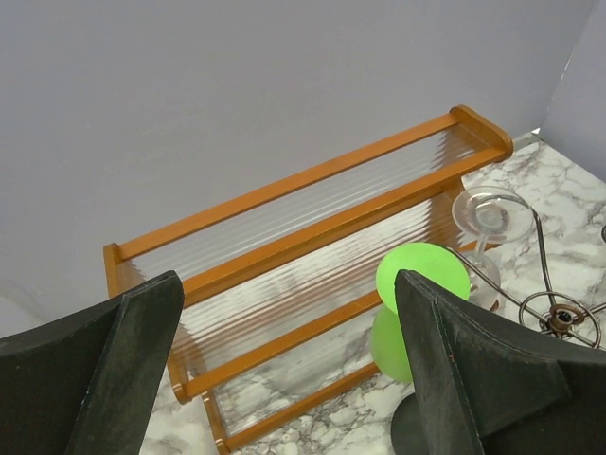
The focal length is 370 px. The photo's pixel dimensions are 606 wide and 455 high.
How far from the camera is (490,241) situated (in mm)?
332

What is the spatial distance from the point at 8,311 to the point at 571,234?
3.359ft

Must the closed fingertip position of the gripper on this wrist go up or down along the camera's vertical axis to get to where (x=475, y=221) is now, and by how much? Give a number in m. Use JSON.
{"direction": "up", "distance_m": 0.029}

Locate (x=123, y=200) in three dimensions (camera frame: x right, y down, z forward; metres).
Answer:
(-0.292, -0.051, 0.590)

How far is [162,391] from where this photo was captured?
0.609 metres

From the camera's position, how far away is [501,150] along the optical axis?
0.457 metres

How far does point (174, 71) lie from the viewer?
1.605 feet

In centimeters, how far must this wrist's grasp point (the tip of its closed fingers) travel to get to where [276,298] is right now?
55.9

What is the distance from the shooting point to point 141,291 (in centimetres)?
11.5

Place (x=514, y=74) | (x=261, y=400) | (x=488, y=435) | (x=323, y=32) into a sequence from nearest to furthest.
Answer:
(x=488, y=435) → (x=323, y=32) → (x=261, y=400) → (x=514, y=74)

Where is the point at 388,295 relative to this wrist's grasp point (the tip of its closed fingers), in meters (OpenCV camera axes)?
(0.074, 0.033, 0.155)

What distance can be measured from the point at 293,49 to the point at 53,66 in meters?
0.305

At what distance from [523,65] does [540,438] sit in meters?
0.886

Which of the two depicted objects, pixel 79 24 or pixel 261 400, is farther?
pixel 261 400

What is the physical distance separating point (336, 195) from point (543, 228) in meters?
0.512

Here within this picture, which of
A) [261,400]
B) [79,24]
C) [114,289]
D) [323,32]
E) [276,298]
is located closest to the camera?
[114,289]

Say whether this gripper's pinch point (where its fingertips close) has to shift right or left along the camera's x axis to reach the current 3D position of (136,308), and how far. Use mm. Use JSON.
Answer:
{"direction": "left", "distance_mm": 42}

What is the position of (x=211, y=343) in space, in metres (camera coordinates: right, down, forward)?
(-0.167, 0.195, 0.650)

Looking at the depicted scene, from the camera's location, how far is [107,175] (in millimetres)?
551

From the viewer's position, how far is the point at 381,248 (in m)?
0.740

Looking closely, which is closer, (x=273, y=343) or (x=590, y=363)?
(x=590, y=363)

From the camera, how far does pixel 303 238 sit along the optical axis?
1.328 ft

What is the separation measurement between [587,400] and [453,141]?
1.644 ft

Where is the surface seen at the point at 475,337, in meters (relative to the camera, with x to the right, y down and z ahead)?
(0.038, 0.024, 0.082)

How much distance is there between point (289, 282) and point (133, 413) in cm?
60.9

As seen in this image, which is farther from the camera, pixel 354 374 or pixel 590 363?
pixel 354 374

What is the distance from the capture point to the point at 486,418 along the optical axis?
0.254 ft
